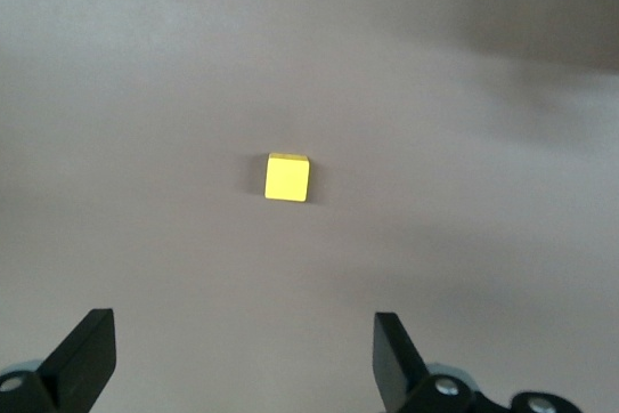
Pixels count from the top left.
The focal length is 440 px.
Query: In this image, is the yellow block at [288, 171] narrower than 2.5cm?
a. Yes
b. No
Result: b
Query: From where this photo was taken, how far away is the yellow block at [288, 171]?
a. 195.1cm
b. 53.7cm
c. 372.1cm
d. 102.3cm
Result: b
